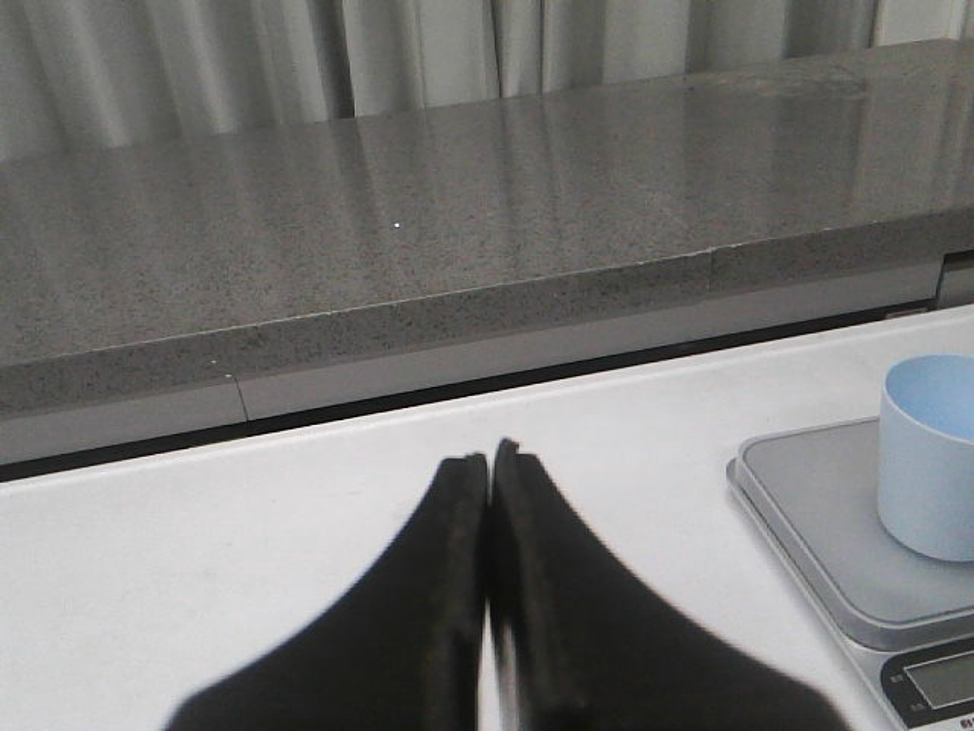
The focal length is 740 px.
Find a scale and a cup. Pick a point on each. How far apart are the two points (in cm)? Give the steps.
Scale: at (898, 608), depth: about 35.2 cm
Cup: at (924, 495), depth: about 35.4 cm
Offset across the image: about 5.4 cm
Depth offset = 35.4 - 35.2 = 0.2 cm
Straight-line distance = sqrt(offset across the image^2 + depth offset^2) = sqrt(5.4^2 + 0.2^2) = 5.4 cm
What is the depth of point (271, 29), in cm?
103.3
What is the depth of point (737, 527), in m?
0.452
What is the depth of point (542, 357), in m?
0.604
